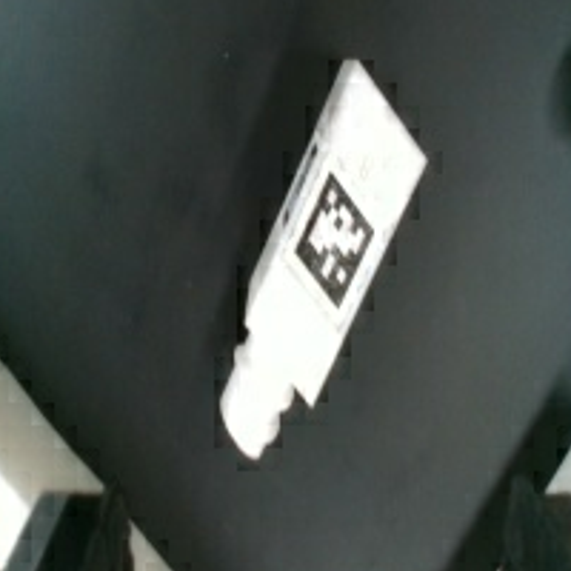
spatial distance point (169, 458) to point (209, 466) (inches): 0.7
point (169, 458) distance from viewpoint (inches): 7.7
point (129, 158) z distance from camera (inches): 7.0
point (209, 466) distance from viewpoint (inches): 7.8
